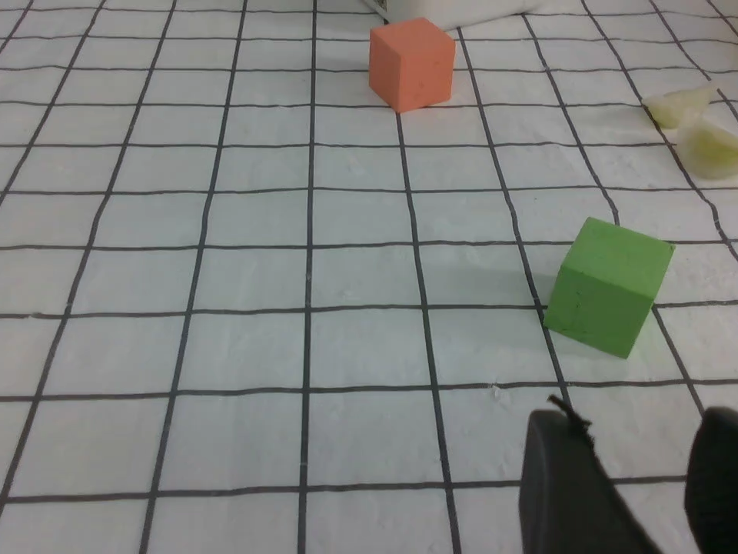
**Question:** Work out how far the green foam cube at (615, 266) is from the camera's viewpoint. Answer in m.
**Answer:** 0.254m

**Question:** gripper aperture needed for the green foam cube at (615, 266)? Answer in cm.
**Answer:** 3.3cm

